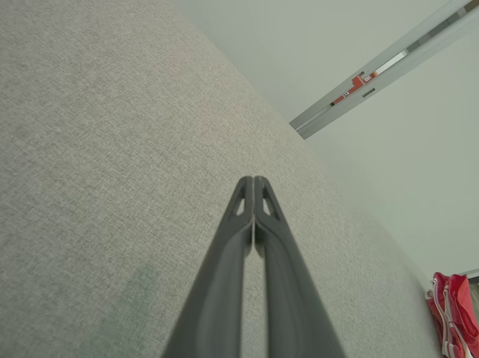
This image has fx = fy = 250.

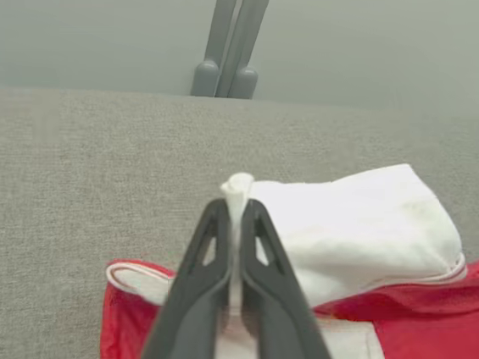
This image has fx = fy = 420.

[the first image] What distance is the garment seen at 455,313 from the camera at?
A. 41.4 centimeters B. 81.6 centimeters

A

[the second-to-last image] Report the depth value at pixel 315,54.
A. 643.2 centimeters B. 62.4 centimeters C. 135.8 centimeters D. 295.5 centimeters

B

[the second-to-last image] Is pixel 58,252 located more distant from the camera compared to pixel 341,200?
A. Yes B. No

B

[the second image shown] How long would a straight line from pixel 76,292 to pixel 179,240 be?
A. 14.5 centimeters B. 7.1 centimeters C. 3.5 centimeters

B

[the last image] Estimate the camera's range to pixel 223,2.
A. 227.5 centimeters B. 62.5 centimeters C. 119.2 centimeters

B

